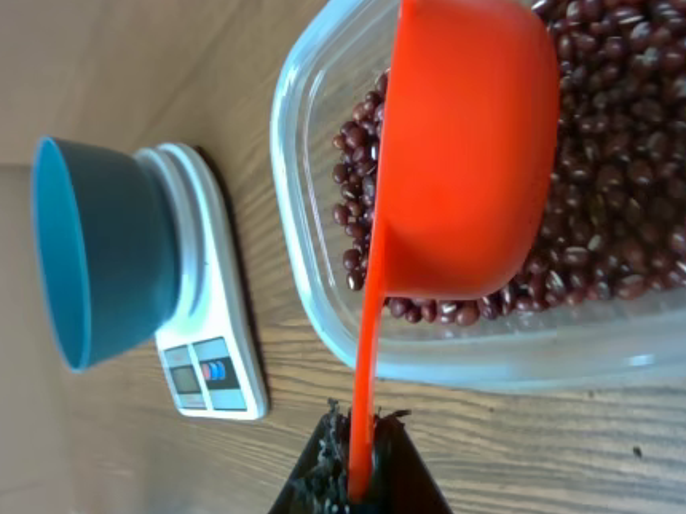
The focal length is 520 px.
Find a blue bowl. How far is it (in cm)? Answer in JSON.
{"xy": [102, 221], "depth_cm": 31.4}
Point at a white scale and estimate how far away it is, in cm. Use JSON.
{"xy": [203, 340], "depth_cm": 39.1}
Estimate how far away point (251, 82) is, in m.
0.345
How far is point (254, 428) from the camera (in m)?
0.388
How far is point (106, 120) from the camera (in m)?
0.610
